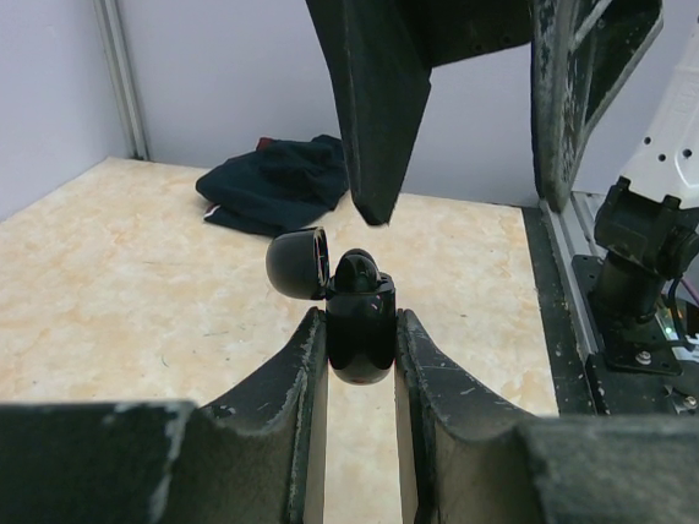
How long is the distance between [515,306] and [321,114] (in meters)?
0.46

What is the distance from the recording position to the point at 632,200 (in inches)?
17.49

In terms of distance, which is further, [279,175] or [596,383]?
[279,175]

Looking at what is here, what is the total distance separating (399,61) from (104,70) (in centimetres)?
81.5

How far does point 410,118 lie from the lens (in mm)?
154

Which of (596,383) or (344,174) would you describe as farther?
(344,174)

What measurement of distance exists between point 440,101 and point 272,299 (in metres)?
0.42

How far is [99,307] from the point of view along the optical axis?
0.51 m

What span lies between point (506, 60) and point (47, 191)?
0.71 meters

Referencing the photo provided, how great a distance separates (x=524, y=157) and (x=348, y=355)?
717mm

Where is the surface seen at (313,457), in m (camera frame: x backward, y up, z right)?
(-0.091, -0.037, -0.007)

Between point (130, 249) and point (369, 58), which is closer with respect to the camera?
point (369, 58)

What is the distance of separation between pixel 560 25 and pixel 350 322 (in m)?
0.09

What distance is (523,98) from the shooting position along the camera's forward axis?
0.71 meters

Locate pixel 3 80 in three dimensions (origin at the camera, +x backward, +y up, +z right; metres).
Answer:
(-0.623, 0.235, -0.448)

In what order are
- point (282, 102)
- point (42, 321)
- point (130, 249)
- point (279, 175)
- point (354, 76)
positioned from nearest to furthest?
point (354, 76), point (42, 321), point (130, 249), point (279, 175), point (282, 102)

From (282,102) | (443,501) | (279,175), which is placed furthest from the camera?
(282,102)

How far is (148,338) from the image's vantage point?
18.70 inches

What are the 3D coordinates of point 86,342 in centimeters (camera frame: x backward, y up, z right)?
(-46.8, -7.8, -25.6)

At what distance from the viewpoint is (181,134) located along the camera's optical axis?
868 millimetres

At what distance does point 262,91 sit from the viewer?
79.2 cm

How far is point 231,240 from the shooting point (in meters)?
0.63

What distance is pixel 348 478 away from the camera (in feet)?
1.18
